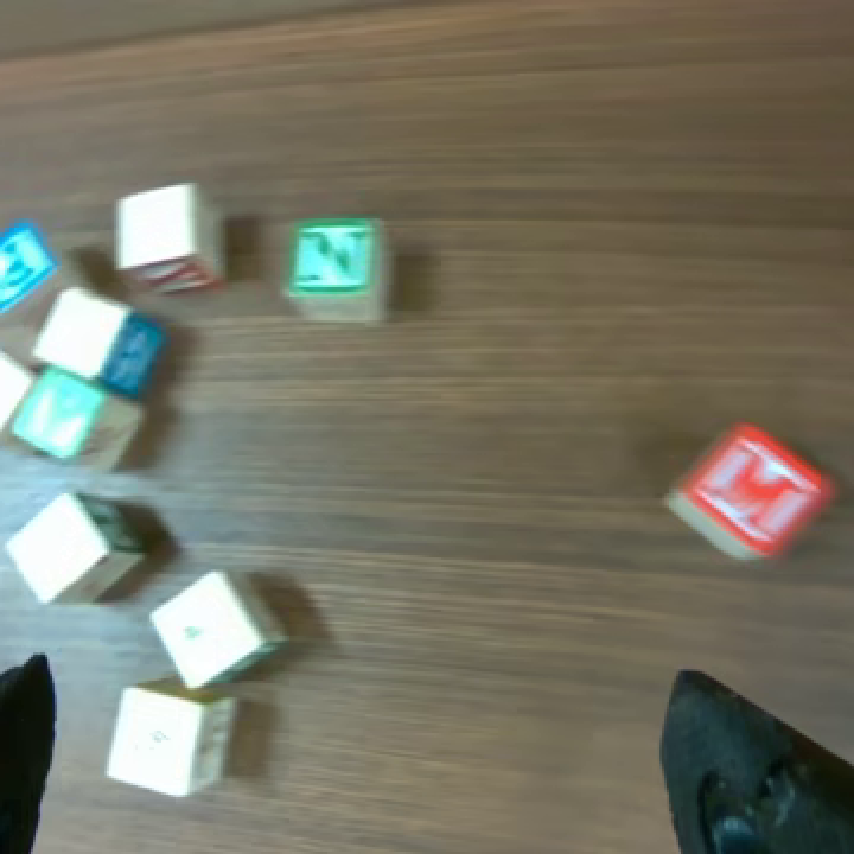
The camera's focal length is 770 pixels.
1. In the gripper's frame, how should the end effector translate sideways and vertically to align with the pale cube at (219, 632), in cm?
left: 4.7 cm / down: 10.0 cm
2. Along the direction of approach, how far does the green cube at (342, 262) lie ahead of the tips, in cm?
20.7 cm
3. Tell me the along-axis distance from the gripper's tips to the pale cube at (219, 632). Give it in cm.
13.4 cm
